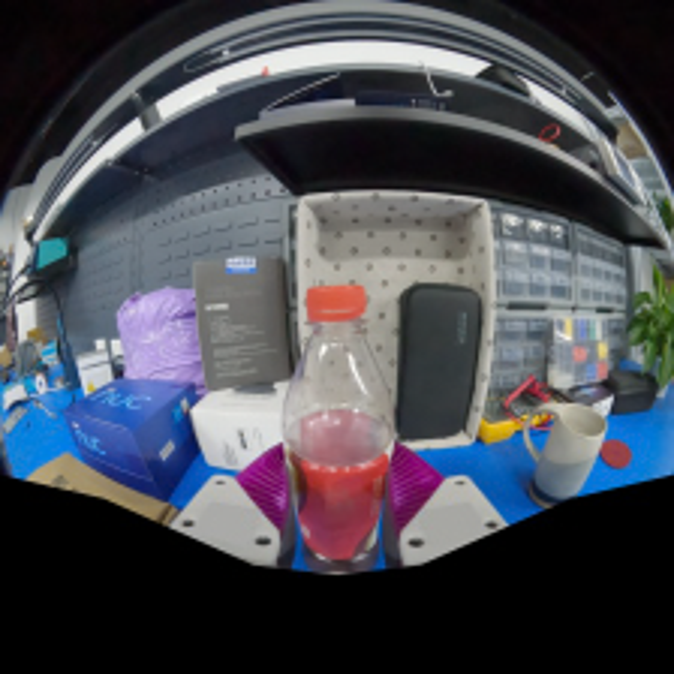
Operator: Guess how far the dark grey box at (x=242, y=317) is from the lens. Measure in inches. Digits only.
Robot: 14.3
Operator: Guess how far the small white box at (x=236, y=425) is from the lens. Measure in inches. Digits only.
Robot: 11.6
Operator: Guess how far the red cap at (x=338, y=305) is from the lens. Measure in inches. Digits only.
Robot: 3.8
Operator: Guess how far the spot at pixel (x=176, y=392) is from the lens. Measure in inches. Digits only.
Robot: 12.3
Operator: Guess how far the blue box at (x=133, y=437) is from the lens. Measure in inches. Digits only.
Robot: 7.7
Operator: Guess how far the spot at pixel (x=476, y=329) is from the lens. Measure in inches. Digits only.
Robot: 11.9
